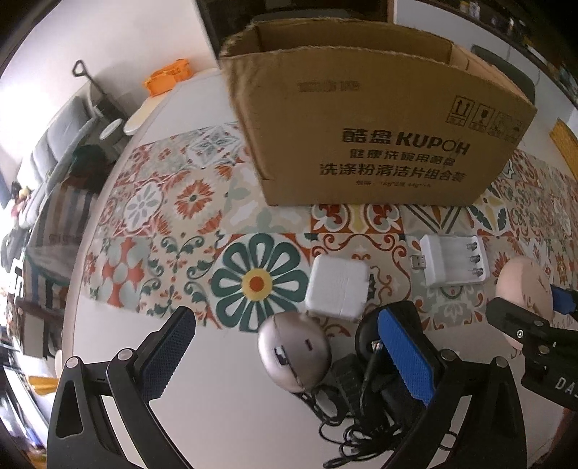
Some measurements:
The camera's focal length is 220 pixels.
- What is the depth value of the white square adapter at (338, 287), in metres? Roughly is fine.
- Around 0.15 metres.
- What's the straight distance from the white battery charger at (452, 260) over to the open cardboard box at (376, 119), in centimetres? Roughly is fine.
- It's about 15 centimetres.
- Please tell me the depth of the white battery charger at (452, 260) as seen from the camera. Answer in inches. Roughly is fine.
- I'd say 7 inches.
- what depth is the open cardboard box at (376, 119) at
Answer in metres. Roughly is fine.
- About 0.11 metres from the camera.
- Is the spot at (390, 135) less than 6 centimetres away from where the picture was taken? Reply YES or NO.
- NO
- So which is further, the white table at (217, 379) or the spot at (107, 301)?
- I'd go with the spot at (107, 301).
